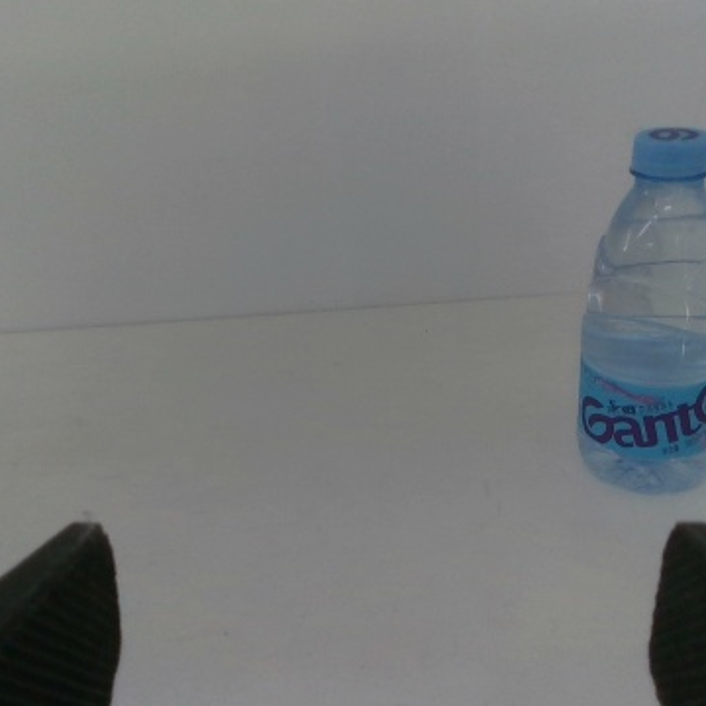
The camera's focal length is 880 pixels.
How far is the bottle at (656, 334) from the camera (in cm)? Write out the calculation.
Actual span ≈ 16.0 cm
Edges: (649, 493), (666, 128)
Span in pixels = √((666 - 649)² + (493 - 128)²) = 365 px
Distance = focal length · actual span / span in pixels = 880 · 16.0 / 365 = 38.6 cm
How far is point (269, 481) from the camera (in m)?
0.442
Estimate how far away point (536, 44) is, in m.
0.539
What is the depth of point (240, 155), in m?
0.570
